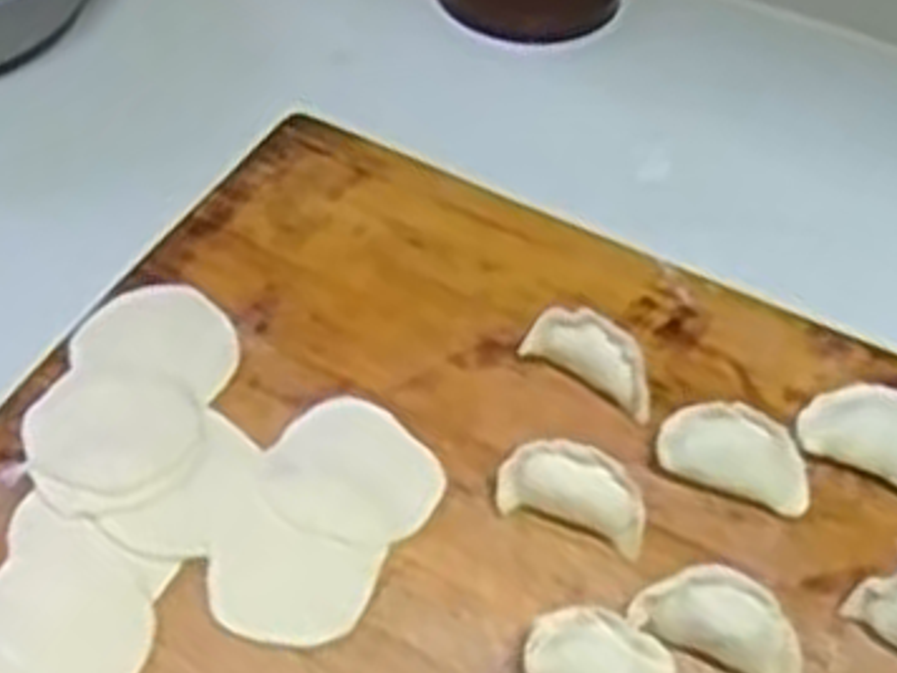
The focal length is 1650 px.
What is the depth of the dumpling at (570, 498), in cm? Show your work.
Edge pixels: (497, 469), (646, 521)
Real size ~ 4.8 cm
Size in pixels = sqrt((646 - 497)**2 + (521 - 469)**2) = 158 px
Depth = focal length * real size / size in pixels = 1650 * 4.8 / 158 = 50.1 cm
